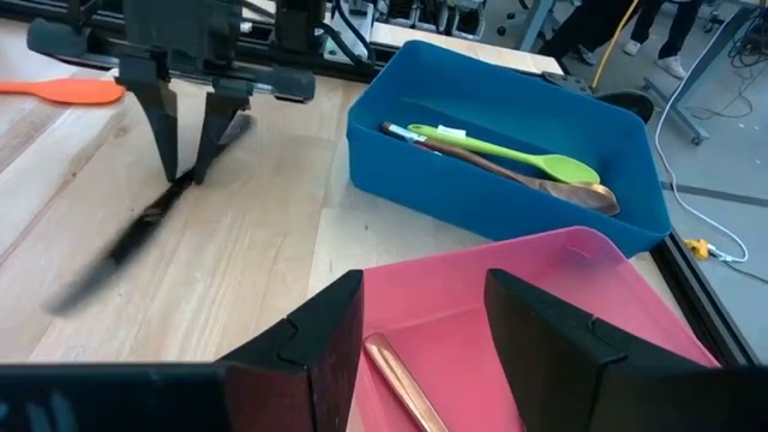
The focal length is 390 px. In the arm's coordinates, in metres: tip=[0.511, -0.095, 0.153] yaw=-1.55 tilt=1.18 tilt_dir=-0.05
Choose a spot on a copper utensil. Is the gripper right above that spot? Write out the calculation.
Copper utensil: at (379, 349)
Spot straight below the gripper: below the image
Error right in the image ≈ 0.011 m
Error up in the image ≈ 0.054 m
Image right, in the arm's axes = (cos(yaw), sin(yaw)) = (cos(-1.55), sin(-1.55)) = (0.021, -1.000)
Image up, in the arm's axes = (-sin(yaw), cos(yaw)) = (1.000, 0.021)
Move = error right × image right + error up × image up = 0.011 × (0.021, -1.000) + 0.054 × (1.000, 0.021) = (0.054, -0.010) m
Goal = tip + move = (0.511, -0.095) + (0.054, -0.010) = (0.565, -0.105) m
Distance to move = √(0.054² + (-0.010)²) = 0.055 m
Lined up (within 0.02 m)? 0.055 ≥ 0.02, so no
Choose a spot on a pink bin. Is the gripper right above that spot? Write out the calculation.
Pink bin: at (425, 311)
Spot straight below the gripper: below the image
Error right in the image ≈ 0.040 m
Error up in the image ≈ 0.080 m
Image right, in the arm's axes = (cos(yaw), sin(yaw)) = (cos(-1.55), sin(-1.55)) = (0.021, -1.000)
Image up, in the arm's axes = (-sin(yaw), cos(yaw)) = (1.000, 0.021)
Move = error right × image right + error up × image up = 0.040 × (0.021, -1.000) + 0.080 × (1.000, 0.021) = (0.081, -0.038) m
Goal = tip + move = (0.511, -0.095) + (0.081, -0.038) = (0.592, -0.133) m
Distance to move = √(0.081² + (-0.038)²) = 0.089 m
Lined up (within 0.02 m)? 0.089 ≥ 0.02, so no
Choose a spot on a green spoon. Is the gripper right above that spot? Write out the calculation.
Green spoon: at (567, 169)
Spot straight below the gripper: below the image
Error right in the image ≈ 0.194 m
Error up in the image ≈ 0.252 m
Image right, in the arm's axes = (cos(yaw), sin(yaw)) = (cos(-1.55), sin(-1.55)) = (0.021, -1.000)
Image up, in the arm's axes = (-sin(yaw), cos(yaw)) = (1.000, 0.021)
Move = error right × image right + error up × image up = 0.194 × (0.021, -1.000) + 0.252 × (1.000, 0.021) = (0.256, -0.189) m
Goal = tip + move = (0.511, -0.095) + (0.256, -0.189) = (0.767, -0.284) m
Distance to move = √(0.256² + (-0.189)²) = 0.318 m
Lined up (within 0.02 m)? 0.318 ≥ 0.02, so no
